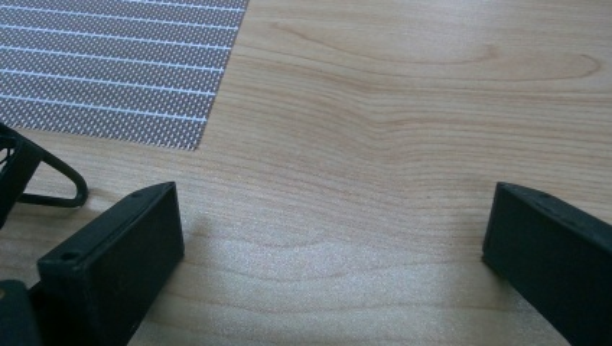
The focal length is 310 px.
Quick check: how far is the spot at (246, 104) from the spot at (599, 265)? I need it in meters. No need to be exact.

0.11

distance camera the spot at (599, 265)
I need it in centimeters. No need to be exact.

5

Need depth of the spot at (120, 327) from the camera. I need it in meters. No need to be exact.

0.06

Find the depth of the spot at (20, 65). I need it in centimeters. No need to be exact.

13

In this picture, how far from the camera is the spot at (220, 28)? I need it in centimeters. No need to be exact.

14

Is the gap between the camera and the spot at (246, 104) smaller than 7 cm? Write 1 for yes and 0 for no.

0

